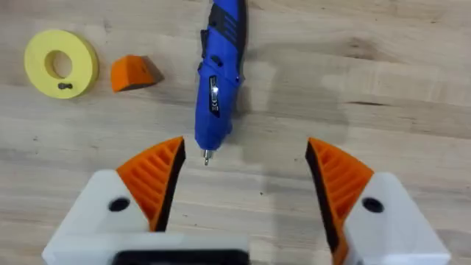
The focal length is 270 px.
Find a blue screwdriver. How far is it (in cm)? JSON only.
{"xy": [224, 33], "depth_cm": 32.0}
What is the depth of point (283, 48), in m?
0.36
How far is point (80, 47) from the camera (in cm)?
34.4
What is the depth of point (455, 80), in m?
0.36
